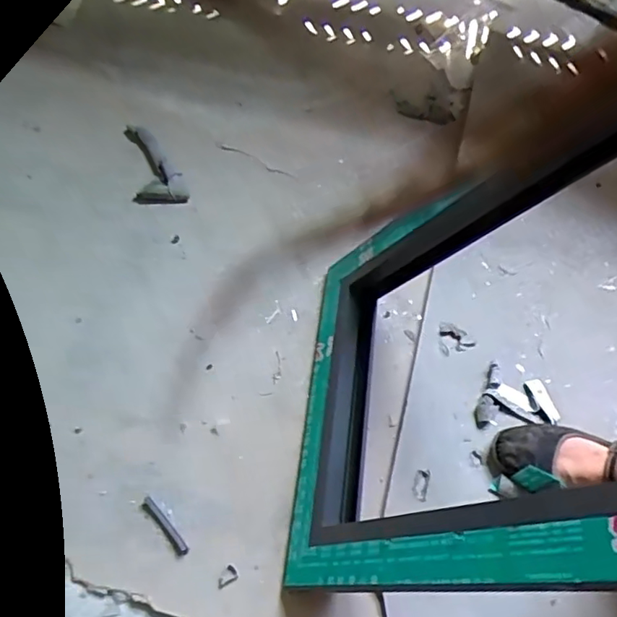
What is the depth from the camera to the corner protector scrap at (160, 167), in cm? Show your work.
Edges: (144, 128), (155, 204)
True size across the view ~ 14.0 cm
Size in pixels = sqrt((155 - 144)**2 + (204 - 128)**2) = 77 px
Focal length ~ 570 px
Distance = focal length * true size / size in pixels = 570 * 14.0 / 77 = 103.6 cm
